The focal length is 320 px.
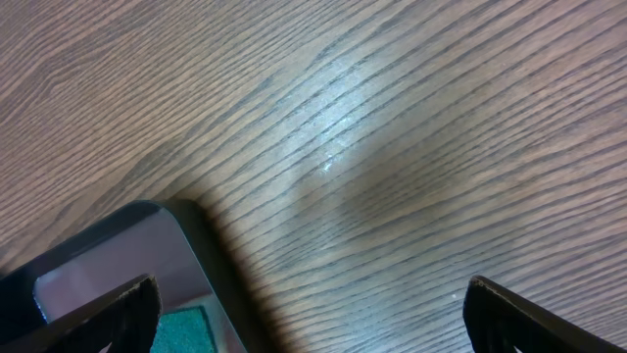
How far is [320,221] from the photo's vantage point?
21.8cm

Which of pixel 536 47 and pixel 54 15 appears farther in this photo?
pixel 54 15

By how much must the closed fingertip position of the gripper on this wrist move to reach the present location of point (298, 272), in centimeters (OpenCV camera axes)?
(-0.9, 3.4, 13.0)

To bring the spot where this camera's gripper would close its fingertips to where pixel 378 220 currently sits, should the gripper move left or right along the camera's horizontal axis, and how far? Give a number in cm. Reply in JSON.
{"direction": "right", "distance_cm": 4.5}

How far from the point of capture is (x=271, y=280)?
9.02 inches

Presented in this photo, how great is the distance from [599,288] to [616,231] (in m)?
0.037

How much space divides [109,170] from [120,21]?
0.358 ft

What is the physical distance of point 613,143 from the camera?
0.185 metres

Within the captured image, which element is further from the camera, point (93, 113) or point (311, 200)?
point (93, 113)

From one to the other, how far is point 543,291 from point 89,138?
1.099 ft

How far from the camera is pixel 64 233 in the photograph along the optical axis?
25.5cm

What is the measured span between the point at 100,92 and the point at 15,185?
0.367ft

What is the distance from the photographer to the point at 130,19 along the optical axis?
0.225 meters

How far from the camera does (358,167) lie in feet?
0.690

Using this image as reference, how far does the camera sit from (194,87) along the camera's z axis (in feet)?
0.731

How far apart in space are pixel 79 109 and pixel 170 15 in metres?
0.101

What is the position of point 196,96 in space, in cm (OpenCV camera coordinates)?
(-8.0, -5.5, 22.3)

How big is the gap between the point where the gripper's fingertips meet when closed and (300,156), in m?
0.130

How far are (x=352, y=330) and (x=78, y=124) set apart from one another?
0.255m

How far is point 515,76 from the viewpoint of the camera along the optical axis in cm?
18.9

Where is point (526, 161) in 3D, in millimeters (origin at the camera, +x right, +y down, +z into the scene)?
(132, -8, 193)

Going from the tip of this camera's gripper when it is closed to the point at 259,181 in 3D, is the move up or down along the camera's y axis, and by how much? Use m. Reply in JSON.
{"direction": "up", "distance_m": 0.030}

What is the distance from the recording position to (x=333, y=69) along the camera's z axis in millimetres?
206

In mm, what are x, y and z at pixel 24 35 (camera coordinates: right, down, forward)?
(-217, -106, 240)
